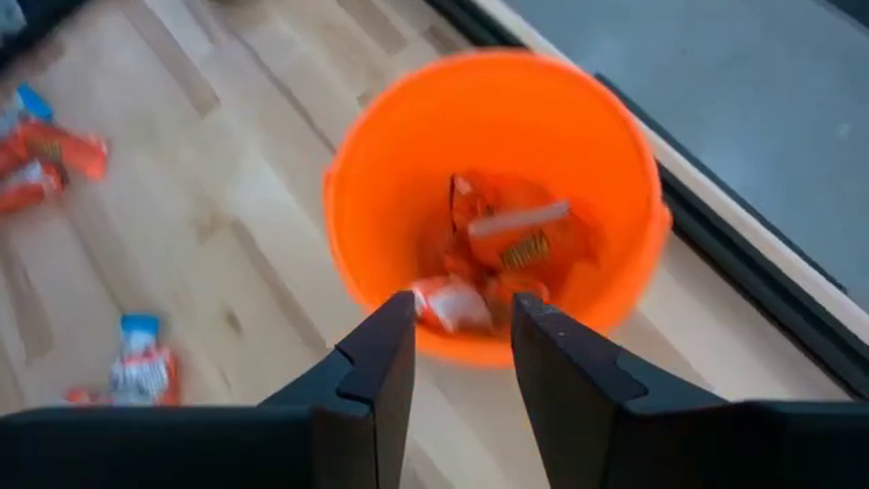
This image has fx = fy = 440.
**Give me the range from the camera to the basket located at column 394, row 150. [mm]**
approximately 239 millimeters

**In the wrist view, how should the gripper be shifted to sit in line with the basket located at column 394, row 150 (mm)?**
left 31 millimeters, then up 18 millimeters

